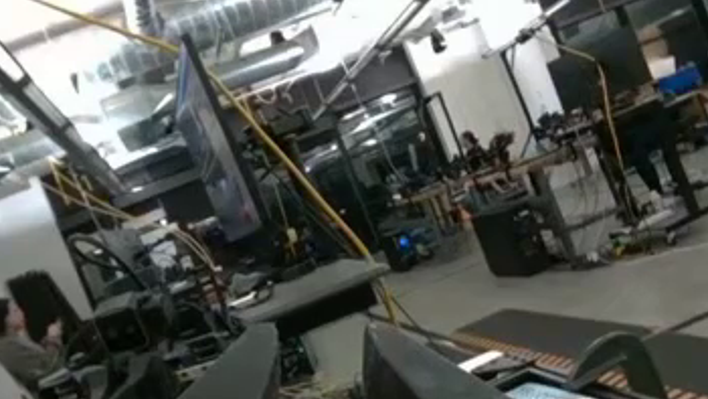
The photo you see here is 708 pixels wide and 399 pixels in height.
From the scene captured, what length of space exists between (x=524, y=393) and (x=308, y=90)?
16.486 feet

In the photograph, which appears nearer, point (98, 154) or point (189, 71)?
point (189, 71)

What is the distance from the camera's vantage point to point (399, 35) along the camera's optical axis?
5.765 m

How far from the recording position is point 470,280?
5.522 meters

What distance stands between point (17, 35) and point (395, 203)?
3.244 meters

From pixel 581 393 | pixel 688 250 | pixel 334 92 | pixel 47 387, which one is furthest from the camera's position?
pixel 334 92

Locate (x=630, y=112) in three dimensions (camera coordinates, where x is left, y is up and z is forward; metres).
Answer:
(-1.819, 0.573, 4.681)

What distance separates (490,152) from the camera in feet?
18.313

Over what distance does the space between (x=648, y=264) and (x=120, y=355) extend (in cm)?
426.5

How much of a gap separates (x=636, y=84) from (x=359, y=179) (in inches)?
85.24

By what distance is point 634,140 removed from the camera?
477.9 centimetres

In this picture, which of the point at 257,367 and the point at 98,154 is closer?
the point at 257,367

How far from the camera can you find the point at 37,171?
4679 mm

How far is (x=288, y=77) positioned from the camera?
548.6 centimetres

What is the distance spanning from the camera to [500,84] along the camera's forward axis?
5.855 m

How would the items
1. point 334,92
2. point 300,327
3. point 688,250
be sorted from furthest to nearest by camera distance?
point 334,92, point 688,250, point 300,327

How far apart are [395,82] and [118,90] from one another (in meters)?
2.375

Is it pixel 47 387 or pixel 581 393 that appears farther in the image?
pixel 581 393

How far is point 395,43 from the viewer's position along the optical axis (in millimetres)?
5813

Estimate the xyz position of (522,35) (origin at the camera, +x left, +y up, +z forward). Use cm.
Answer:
(-132.3, 130.3, 553.5)

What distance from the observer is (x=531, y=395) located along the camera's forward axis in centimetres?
72.9

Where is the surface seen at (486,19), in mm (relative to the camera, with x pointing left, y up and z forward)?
(-1081, 1500, 5763)

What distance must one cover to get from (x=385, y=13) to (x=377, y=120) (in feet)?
2.889
